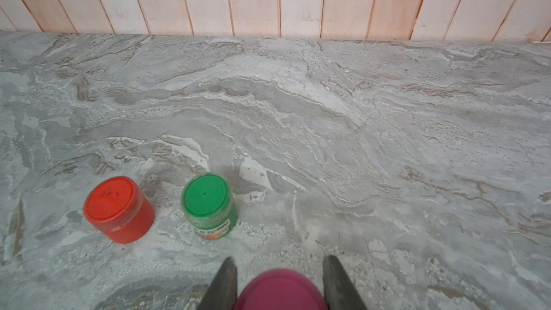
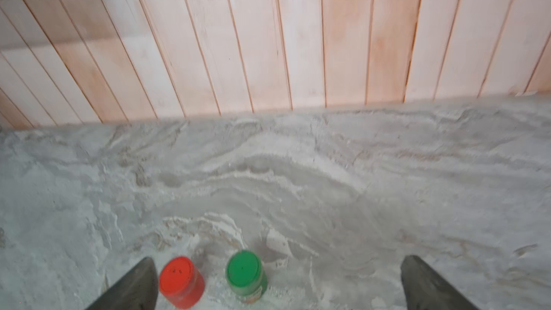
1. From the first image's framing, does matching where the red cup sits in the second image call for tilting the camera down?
no
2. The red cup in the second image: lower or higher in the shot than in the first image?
lower
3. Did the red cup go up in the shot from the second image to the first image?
yes
